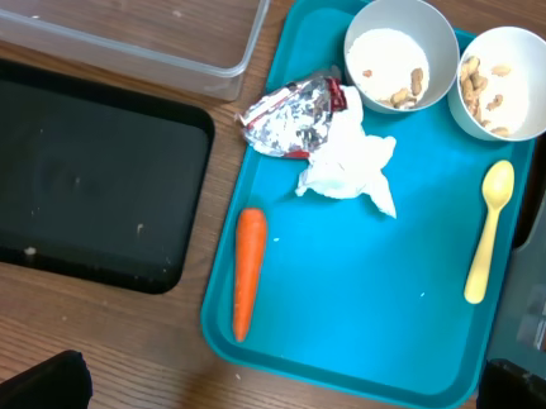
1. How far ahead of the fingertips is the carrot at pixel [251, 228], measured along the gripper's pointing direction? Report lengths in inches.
11.6 inches or so.
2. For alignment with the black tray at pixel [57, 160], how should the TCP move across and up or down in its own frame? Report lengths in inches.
You'd move 9.2 inches left and 1.9 inches down.
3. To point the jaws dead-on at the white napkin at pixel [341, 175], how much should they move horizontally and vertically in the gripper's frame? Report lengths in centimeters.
It's 5.7 centimeters right and 6.2 centimeters down.
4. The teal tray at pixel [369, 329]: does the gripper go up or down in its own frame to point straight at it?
The gripper should go down.
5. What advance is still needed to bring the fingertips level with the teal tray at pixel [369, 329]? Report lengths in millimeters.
Approx. 278 millimeters.
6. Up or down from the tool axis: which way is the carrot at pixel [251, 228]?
The gripper should go down.
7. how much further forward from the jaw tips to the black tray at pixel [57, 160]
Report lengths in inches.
13.3 inches forward.
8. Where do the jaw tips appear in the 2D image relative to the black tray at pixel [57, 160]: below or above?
The jaw tips appear below the black tray at pixel [57, 160] in the 2D image.
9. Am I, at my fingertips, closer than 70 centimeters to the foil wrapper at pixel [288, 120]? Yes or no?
yes
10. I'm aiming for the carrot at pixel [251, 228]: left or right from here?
left
